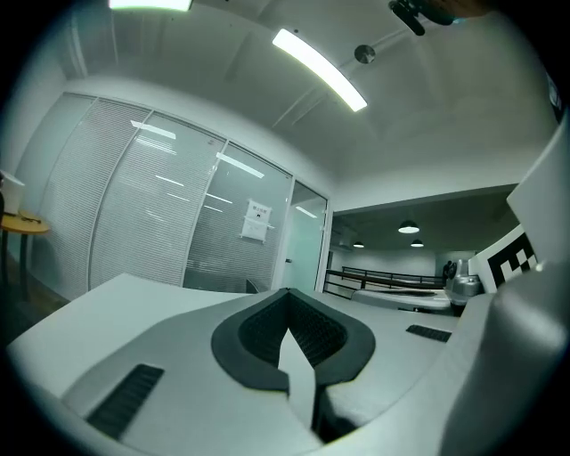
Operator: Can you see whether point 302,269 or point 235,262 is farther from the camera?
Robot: Point 302,269
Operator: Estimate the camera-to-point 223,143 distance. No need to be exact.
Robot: 1.5 m
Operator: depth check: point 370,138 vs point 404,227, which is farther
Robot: Point 404,227
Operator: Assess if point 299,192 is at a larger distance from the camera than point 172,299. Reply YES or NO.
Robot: YES
